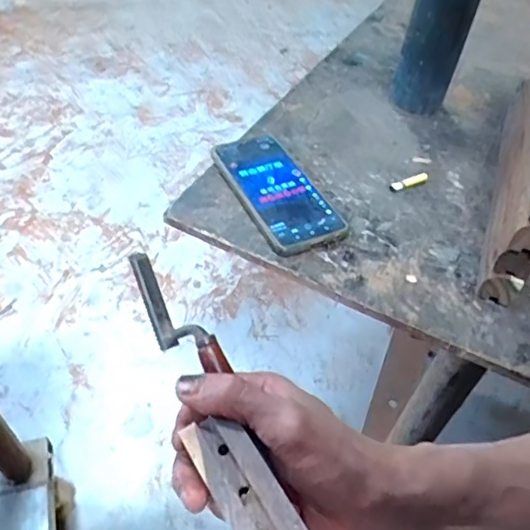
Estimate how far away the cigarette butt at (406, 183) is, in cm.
57.3
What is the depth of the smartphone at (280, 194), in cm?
54.2
